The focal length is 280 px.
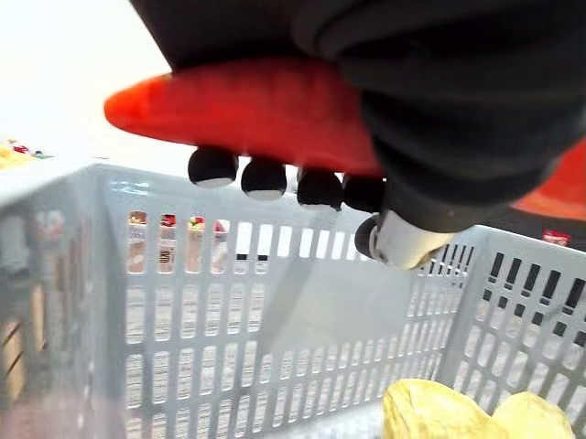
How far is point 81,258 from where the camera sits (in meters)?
0.134

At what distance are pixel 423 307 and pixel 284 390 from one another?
0.151 meters

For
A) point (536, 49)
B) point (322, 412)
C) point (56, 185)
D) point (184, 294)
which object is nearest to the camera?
point (536, 49)

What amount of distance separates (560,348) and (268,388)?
9.11 inches

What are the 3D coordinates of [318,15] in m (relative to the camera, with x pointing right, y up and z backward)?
(0.003, 0.039, -0.050)

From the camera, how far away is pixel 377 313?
249 millimetres

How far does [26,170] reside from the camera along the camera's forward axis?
4.03 inches

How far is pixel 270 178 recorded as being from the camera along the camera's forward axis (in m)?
0.104

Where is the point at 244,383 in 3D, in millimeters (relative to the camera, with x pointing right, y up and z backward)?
(-42, -117, -208)

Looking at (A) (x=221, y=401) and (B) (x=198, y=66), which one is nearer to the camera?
(B) (x=198, y=66)

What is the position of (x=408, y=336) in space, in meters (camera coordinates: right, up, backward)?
(0.107, -0.106, -0.272)

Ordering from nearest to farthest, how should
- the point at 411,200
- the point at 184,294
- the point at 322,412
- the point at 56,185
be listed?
the point at 411,200 → the point at 56,185 → the point at 184,294 → the point at 322,412

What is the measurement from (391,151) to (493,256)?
10.42 inches

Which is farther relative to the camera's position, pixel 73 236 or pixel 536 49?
pixel 73 236

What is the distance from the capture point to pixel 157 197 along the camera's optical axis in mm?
155

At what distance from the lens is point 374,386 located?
26.8cm

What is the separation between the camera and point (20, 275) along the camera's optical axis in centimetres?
8.7

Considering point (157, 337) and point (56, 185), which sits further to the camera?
point (157, 337)

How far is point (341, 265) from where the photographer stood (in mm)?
220

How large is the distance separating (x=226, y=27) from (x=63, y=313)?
0.129 m

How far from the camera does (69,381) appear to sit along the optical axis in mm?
126

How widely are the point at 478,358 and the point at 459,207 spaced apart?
277mm

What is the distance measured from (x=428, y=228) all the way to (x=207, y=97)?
0.236 feet
